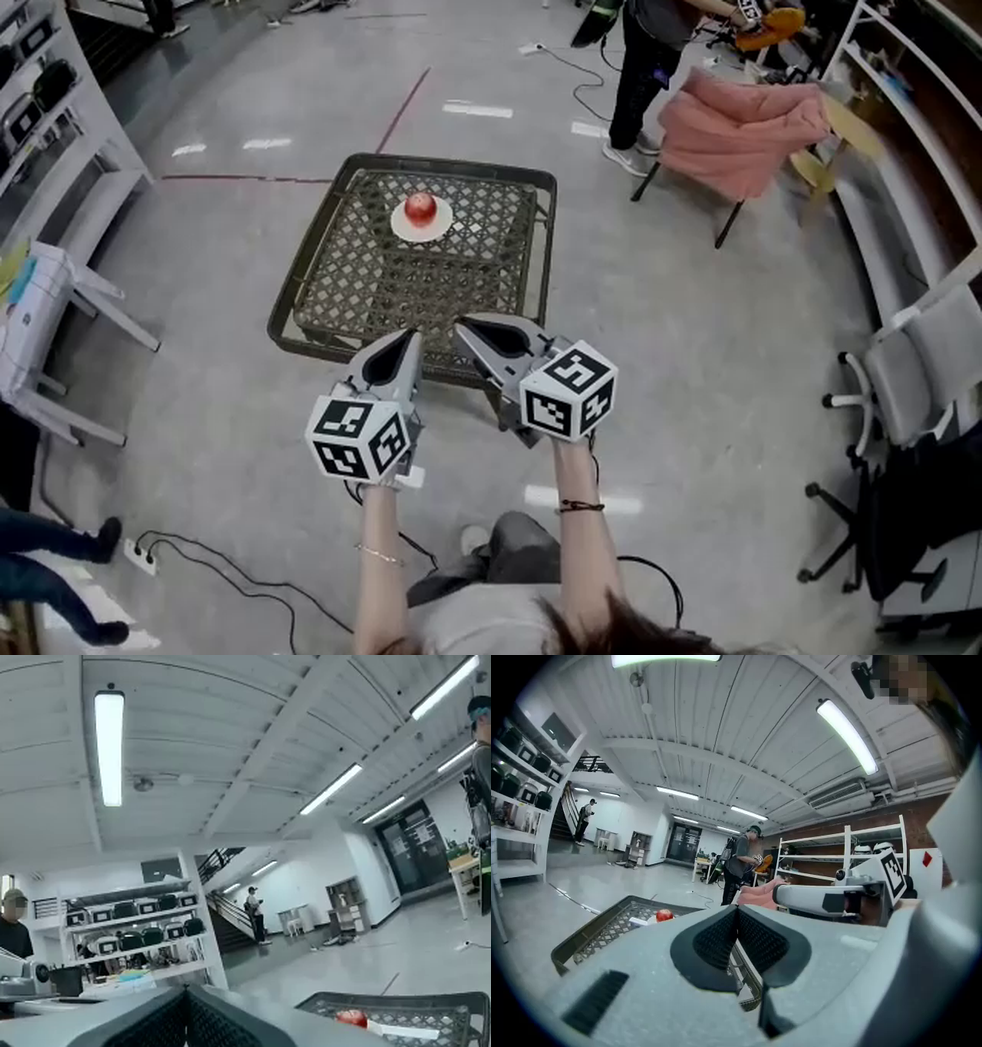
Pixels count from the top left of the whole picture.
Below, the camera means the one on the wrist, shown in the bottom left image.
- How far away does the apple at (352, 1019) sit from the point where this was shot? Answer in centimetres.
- It's 40.3 centimetres away.
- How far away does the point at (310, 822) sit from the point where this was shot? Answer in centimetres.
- It's 543.8 centimetres away.
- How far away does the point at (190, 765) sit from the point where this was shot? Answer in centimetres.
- It's 242.1 centimetres away.
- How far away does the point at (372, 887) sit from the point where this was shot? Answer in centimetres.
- It's 501.2 centimetres away.
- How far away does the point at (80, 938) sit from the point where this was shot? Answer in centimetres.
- It's 207.7 centimetres away.
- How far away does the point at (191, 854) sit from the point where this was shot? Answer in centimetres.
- It's 376.0 centimetres away.
